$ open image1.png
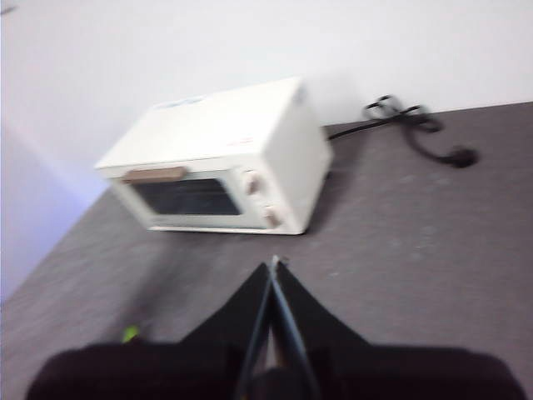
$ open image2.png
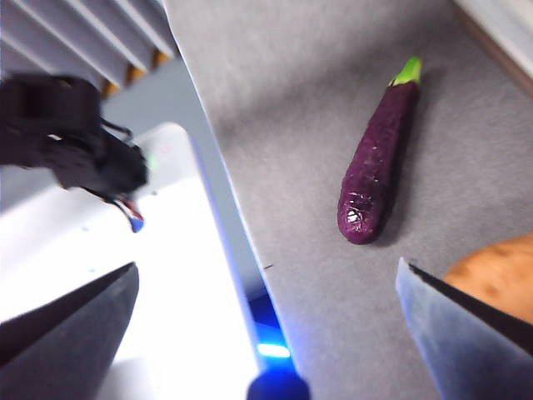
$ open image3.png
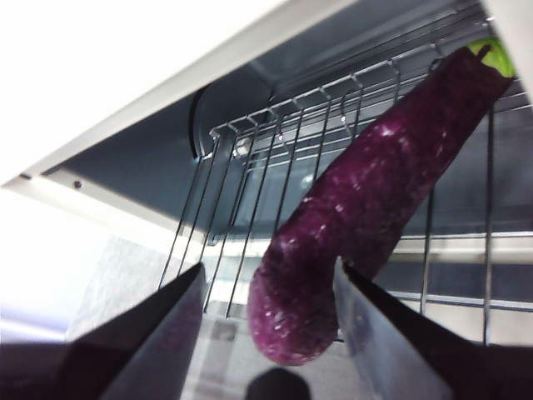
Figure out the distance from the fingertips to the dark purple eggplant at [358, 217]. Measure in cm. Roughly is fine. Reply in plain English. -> It's 4 centimetres.
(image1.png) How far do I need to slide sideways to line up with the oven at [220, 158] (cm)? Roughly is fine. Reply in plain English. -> 7 centimetres left, more or less.
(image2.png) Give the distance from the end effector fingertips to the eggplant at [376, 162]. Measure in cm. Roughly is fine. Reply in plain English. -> Around 20 centimetres, I'd say.
